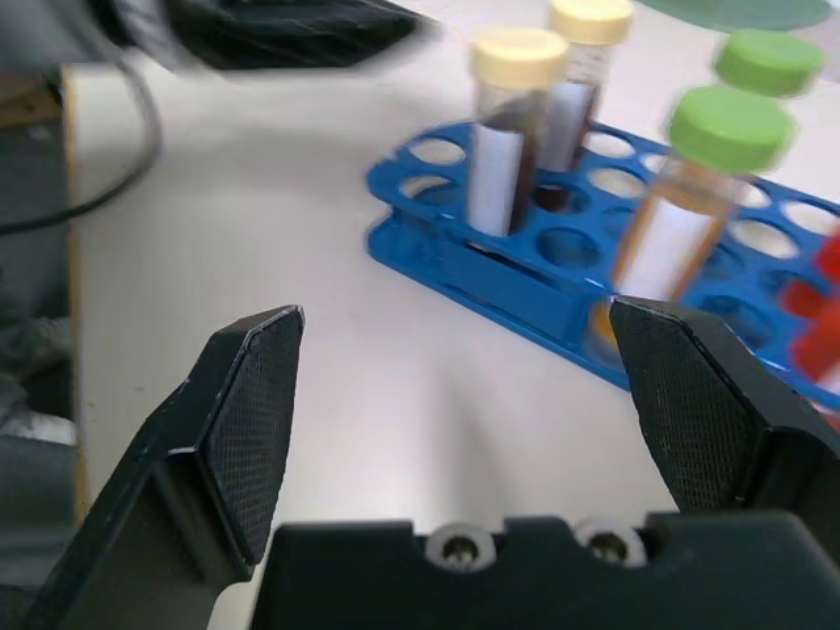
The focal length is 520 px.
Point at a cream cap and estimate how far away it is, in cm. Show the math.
Location: (512, 58)
Opposite edges: (473, 55), (565, 61)
Size in pixels = sqrt((565 - 473)^2 + (61 - 55)^2) = 92 px
Actual size: about 3.2 cm
Distance = focal length * actual size / size in pixels = 520 * 3.2 / 92 = 18.1 cm
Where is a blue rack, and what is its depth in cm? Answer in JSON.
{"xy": [538, 281], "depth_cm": 22.0}
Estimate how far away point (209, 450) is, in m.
0.061
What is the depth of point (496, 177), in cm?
20.7
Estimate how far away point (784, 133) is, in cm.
14.8
